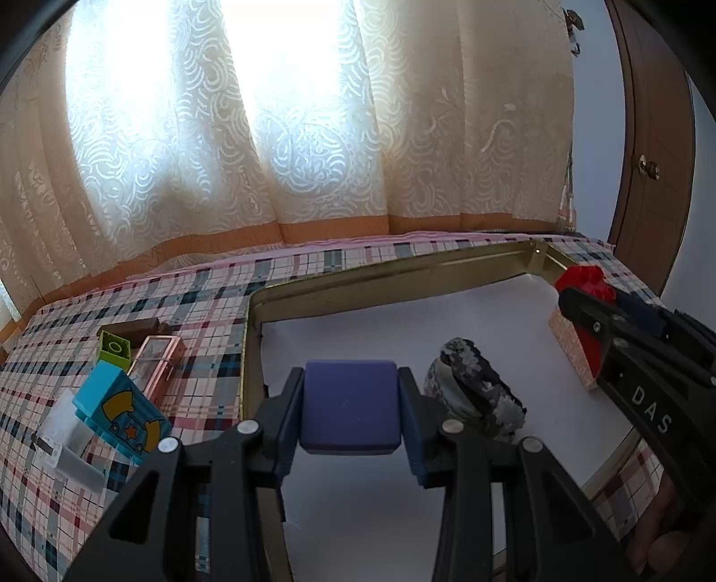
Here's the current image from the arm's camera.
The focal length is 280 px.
Query: Quick one: depth of the purple block in inches?
Result: 4.0 inches
